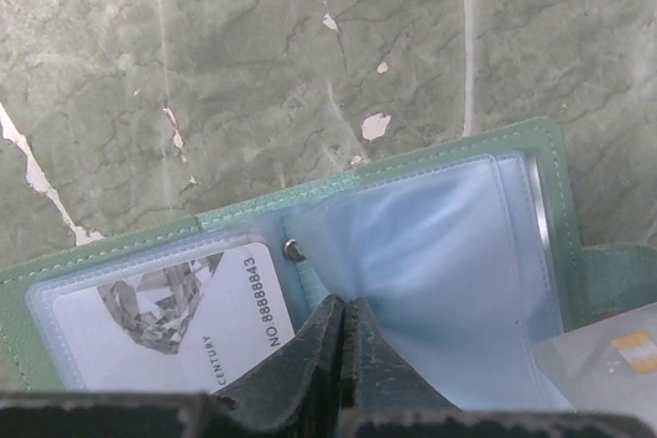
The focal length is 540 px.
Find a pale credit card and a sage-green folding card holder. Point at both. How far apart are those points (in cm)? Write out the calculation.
Pale credit card: at (171, 328), depth ≈ 14.6 cm
Sage-green folding card holder: at (433, 233), depth ≈ 14.5 cm
Difference in the image plane ≈ 7.6 cm
Depth difference = 14.6 − 14.5 = 0.1 cm
Distance = √(difference in the image plane² + depth difference²) = √(7.6² + 0.1²) = 7.6 cm
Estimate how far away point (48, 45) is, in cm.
13.0
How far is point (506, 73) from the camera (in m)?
0.146
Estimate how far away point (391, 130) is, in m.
0.145
